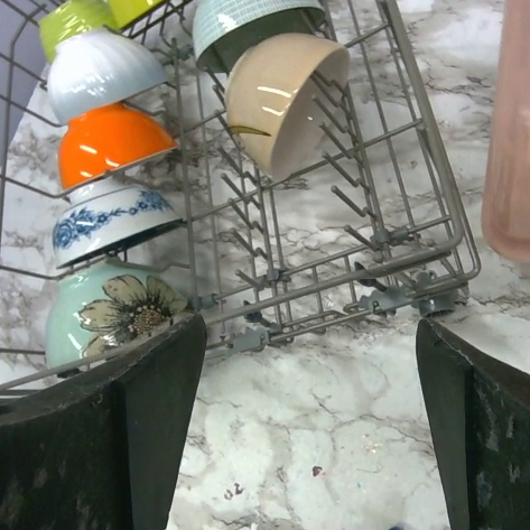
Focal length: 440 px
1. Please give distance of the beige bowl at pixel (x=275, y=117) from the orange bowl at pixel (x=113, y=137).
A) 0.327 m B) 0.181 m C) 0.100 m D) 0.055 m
B
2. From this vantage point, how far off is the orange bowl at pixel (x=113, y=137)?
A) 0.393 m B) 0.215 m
A
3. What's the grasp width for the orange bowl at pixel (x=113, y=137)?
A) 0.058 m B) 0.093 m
B
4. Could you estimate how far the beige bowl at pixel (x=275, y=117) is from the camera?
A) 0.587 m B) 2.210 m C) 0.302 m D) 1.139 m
C
